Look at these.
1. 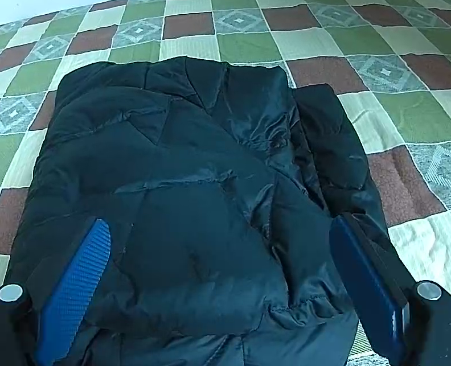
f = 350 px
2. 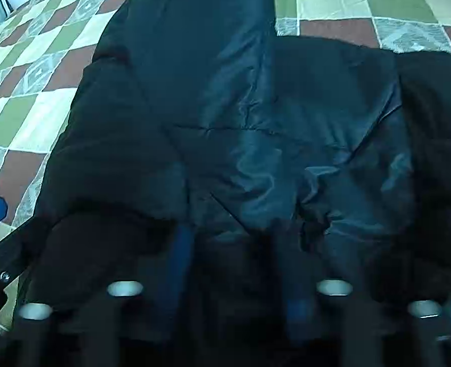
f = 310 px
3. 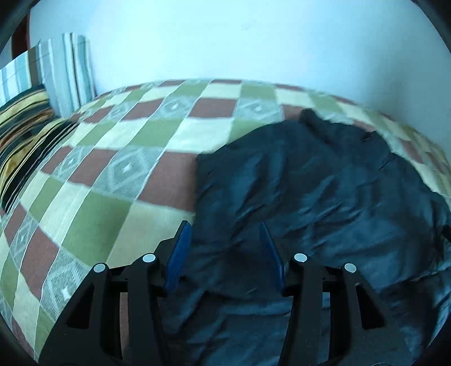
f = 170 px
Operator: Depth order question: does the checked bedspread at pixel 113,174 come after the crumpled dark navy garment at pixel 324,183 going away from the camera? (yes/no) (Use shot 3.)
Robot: yes
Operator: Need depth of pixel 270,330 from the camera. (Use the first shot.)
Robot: 18.4 cm
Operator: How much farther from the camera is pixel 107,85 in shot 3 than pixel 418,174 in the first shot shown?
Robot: 26.7 cm
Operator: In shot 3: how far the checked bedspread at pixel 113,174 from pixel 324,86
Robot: 63.4 cm
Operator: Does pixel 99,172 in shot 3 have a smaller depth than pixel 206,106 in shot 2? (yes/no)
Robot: no
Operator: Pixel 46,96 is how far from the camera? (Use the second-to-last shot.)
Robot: 38.1 cm
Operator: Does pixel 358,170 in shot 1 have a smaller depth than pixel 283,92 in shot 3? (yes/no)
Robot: yes
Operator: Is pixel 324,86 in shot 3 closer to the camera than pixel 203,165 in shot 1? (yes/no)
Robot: no
